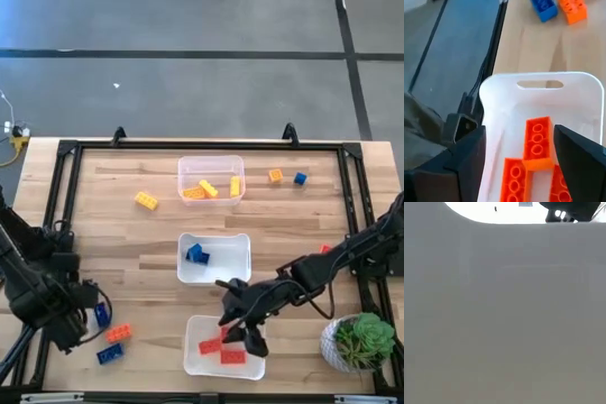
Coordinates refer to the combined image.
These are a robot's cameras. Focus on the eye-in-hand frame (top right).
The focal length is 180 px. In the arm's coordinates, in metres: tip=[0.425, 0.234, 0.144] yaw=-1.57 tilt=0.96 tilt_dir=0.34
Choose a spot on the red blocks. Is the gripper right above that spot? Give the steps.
Red blocks: at (537, 143)
Going straight down, the gripper lands at: (562, 170)
Error right in the picture: about -0.017 m
Error up in the picture: about 0.024 m
Picture right, in the arm's axes = (cos(yaw), sin(yaw)) = (cos(-1.57), sin(-1.57)) = (0.001, -1.000)
Picture up, in the arm's axes = (-sin(yaw), cos(yaw)) = (1.000, 0.001)
Move = error right * picture right + error up * picture up = -0.017 * (0.001, -1.000) + 0.024 * (1.000, 0.001) = (0.024, 0.017) m
Goal = tip + move = (0.425, 0.234) + (0.024, 0.017) = (0.449, 0.251) m
Distance to move = sqrt(0.024^2 + 0.017^2) = 0.029 m
Lined up (within 0.02 m)? 0.029 >= 0.02, so no
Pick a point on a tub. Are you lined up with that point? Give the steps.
Tub: at (589, 96)
Going straight down, the gripper lands at: (562, 170)
Error right in the picture: about 0.048 m
Error up in the picture: about 0.063 m
Picture right, in the arm's axes = (cos(yaw), sin(yaw)) = (cos(-1.57), sin(-1.57)) = (0.001, -1.000)
Picture up, in the arm's axes = (-sin(yaw), cos(yaw)) = (1.000, 0.001)
Move = error right * picture right + error up * picture up = 0.048 * (0.001, -1.000) + 0.063 * (1.000, 0.001) = (0.063, -0.048) m
Goal = tip + move = (0.425, 0.234) + (0.063, -0.048) = (0.488, 0.186) m
Distance to move = sqrt(0.063^2 + (-0.048)^2) = 0.079 m
Lined up (within 0.02 m)? 0.079 >= 0.02, so no
